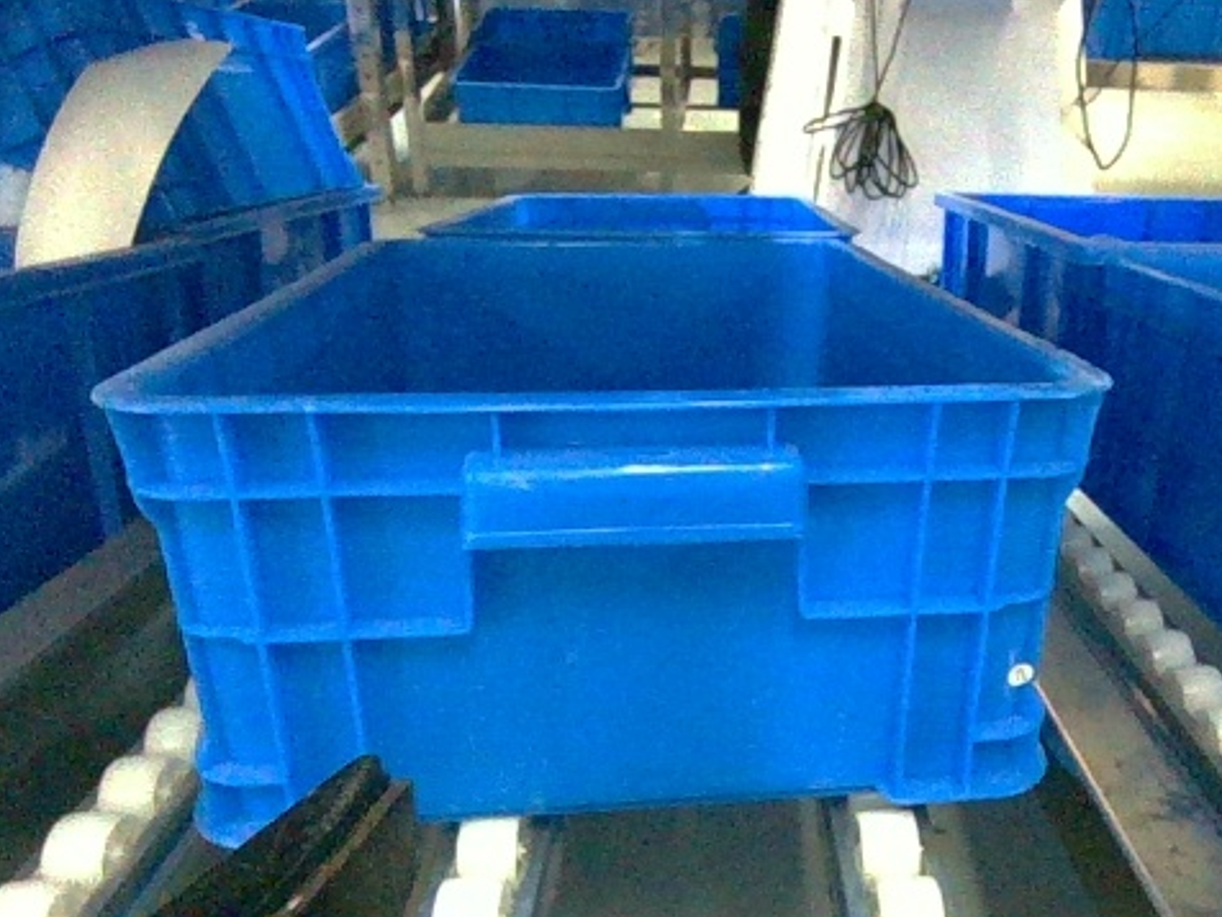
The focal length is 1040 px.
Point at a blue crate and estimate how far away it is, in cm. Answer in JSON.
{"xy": [607, 532], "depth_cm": 31.0}
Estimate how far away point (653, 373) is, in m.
0.729
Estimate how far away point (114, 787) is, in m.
0.399
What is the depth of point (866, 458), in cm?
32.5
